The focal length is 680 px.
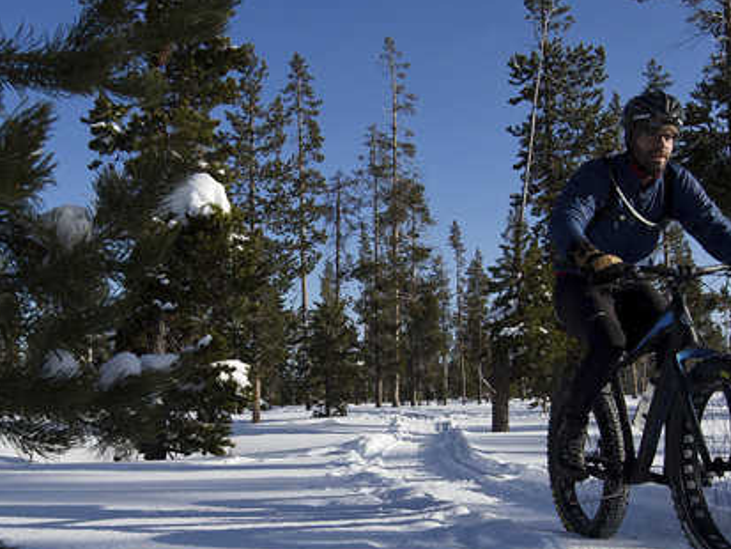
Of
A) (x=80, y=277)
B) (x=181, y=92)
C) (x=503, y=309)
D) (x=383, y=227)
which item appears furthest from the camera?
(x=383, y=227)

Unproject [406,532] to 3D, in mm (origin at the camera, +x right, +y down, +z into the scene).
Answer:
(205, 1323, 3379)

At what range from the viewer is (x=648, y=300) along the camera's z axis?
133 inches

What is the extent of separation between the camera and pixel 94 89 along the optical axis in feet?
5.74

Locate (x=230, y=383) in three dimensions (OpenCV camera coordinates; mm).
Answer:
(-2222, 1817, 10898)

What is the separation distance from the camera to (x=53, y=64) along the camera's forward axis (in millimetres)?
1670

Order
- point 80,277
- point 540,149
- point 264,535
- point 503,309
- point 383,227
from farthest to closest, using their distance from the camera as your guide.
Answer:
point 383,227
point 540,149
point 503,309
point 264,535
point 80,277

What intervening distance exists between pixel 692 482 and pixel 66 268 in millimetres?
2578

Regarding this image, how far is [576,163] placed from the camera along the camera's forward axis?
933 inches

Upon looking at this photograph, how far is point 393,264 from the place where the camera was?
32817 mm

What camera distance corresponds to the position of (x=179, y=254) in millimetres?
10792

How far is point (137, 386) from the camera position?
176cm

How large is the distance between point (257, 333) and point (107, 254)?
1068 inches

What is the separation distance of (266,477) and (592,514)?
3387 mm

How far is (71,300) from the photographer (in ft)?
5.26

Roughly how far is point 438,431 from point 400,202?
21.6 metres

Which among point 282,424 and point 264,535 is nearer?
point 264,535

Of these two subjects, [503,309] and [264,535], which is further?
[503,309]

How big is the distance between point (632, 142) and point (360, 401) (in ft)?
150

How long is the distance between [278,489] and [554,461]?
2.45 m

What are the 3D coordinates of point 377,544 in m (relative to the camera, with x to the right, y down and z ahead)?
(0.06, 1.28, 3.10)

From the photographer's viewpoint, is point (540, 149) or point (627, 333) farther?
point (540, 149)

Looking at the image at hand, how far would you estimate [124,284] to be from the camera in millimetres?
1706
